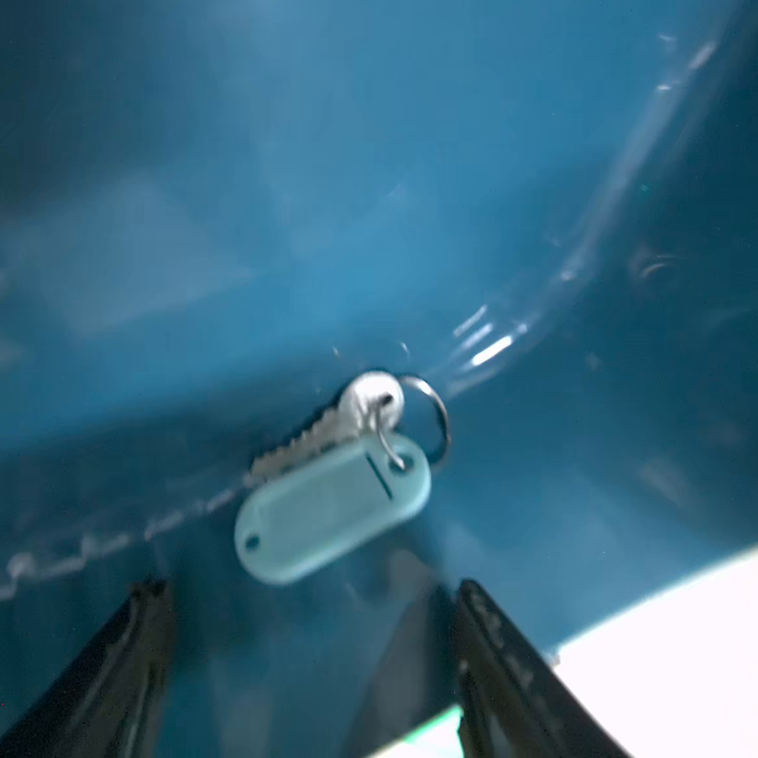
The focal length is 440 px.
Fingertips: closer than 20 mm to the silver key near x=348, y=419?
Nope
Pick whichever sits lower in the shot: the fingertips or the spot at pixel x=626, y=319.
The fingertips
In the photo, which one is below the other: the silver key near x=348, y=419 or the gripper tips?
The gripper tips
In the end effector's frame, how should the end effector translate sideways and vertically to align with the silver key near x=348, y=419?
Right by 9 mm, then up by 20 mm
